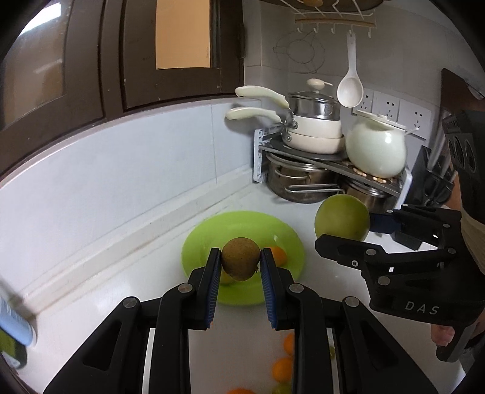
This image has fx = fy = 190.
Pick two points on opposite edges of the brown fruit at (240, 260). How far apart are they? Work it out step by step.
True size ≈ 2.8 cm
Edge pixels: (240, 237), (240, 281)
Size in pixels = 281 − 237 = 44 px
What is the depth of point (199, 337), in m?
0.206
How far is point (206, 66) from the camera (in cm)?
38.1
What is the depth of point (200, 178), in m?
0.427
